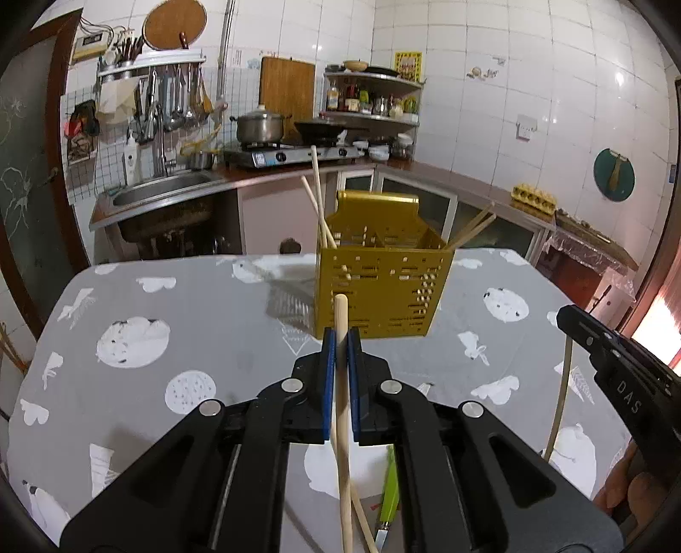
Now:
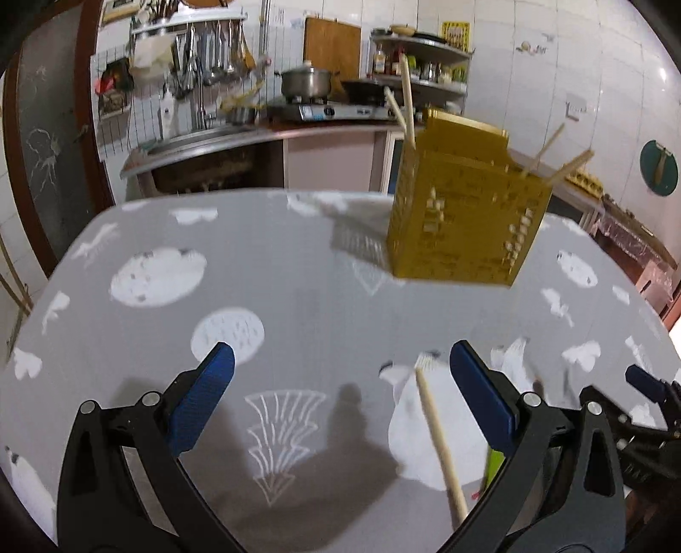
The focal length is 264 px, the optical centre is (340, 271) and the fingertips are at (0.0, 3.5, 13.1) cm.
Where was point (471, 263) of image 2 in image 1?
[382, 323]
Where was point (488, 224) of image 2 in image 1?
[391, 292]
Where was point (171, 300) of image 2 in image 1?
[145, 363]
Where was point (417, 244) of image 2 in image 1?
[330, 314]
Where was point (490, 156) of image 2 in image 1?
[401, 224]
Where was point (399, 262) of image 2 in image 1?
[318, 327]
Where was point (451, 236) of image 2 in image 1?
[358, 306]
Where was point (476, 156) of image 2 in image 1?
[387, 228]
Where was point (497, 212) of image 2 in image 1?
[397, 281]
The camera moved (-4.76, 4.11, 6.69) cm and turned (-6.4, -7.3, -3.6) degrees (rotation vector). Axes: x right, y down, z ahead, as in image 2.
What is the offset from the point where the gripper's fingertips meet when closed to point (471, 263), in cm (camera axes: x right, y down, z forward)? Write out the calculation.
Same point in image 1: (382, 323)
Lens distortion: too large to triangulate
Estimated depth ≈ 25.1 cm
Right of the camera ≈ 13.7 cm
Down from the camera ≈ -0.8 cm
Offset = (right, down, depth) − fingertips = (13.7, -0.8, 25.1) − (0.0, 3.5, 13.1) = (13.7, -4.3, 12.0) cm
Would the fingertips close on that exact spot? no
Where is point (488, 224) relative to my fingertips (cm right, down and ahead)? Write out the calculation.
Same point in image 1: (391, 292)
Lens distortion: too large to triangulate
Estimated depth ≈ 22.1 cm
Right of the camera ≈ 14.2 cm
Down from the camera ≈ -4.5 cm
Offset = (right, down, depth) − fingertips = (14.2, -4.5, 22.1) − (0.0, 3.5, 13.1) = (14.2, -8.0, 9.0) cm
Would the fingertips close on that exact spot? no
